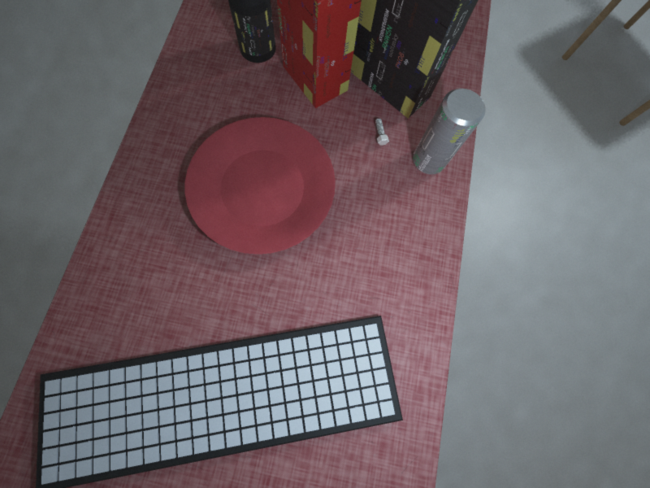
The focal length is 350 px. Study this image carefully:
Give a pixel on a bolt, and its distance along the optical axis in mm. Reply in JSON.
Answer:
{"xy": [382, 136], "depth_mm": 540}

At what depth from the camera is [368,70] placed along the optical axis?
0.553 metres

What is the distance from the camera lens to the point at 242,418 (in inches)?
16.69

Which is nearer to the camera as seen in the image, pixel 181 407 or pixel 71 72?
pixel 181 407

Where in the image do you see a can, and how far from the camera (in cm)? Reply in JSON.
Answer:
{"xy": [448, 129], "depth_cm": 43.3}

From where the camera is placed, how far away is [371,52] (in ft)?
1.705

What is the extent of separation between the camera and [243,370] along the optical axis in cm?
43.9

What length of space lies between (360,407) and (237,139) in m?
0.413

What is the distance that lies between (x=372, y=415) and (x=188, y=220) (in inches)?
14.27

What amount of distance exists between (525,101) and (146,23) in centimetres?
166.5

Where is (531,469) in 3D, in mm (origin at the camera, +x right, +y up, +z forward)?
(657, -717, 1111)

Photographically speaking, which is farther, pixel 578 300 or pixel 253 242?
pixel 578 300

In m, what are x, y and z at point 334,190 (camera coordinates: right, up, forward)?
(0.014, 0.077, 0.505)

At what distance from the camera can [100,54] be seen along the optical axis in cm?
146.4

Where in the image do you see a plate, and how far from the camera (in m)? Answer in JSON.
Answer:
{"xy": [260, 185], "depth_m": 0.521}

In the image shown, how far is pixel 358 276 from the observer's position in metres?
0.494

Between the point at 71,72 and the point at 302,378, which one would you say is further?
the point at 71,72

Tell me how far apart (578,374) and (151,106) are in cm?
146.8

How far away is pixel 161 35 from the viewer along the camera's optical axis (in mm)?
1504

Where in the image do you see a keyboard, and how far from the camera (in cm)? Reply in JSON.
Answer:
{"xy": [213, 402], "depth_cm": 42.8}

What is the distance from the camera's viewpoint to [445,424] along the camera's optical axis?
3.725 ft
